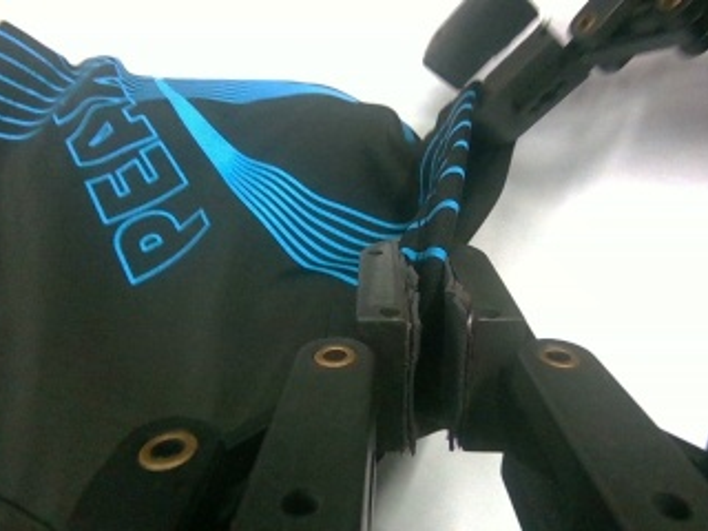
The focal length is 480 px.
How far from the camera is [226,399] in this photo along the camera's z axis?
0.161 meters

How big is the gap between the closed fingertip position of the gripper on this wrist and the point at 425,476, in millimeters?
67

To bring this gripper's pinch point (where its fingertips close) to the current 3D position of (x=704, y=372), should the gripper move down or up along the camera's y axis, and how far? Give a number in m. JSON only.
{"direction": "down", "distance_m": 0.027}

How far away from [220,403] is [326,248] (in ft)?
0.215

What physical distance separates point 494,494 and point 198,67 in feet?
0.822

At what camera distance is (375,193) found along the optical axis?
19.2 centimetres

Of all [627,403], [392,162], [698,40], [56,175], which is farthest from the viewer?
[56,175]

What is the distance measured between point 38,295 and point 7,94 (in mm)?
133

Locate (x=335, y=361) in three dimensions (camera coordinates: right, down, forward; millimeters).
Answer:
(-3, 15, 74)

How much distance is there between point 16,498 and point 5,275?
9.2 cm

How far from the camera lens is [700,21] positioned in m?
0.119

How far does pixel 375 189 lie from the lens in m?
0.193

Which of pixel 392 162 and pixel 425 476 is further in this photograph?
pixel 392 162

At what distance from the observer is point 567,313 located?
165 millimetres

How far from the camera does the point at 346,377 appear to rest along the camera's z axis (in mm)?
67

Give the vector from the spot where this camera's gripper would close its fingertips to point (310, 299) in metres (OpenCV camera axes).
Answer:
(-0.030, 0.005, 0.059)

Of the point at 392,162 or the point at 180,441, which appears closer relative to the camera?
the point at 180,441

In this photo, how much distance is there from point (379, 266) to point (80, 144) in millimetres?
198

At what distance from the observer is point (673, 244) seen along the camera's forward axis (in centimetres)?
17.2

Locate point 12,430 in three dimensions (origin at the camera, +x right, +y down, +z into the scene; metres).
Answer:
(-0.117, 0.057, 0.169)

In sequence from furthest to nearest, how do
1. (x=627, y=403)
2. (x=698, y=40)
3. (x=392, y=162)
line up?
(x=392, y=162), (x=698, y=40), (x=627, y=403)

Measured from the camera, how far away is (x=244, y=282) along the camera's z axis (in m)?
0.181

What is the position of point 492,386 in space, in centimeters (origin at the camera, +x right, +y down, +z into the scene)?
(2.3, 2.0, 7.8)

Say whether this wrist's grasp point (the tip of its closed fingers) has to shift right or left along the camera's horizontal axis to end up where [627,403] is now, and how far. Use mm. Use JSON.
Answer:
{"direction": "right", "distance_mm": 20}

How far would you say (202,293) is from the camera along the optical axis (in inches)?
7.20

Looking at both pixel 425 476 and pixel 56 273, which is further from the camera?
pixel 56 273

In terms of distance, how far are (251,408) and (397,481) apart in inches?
2.03
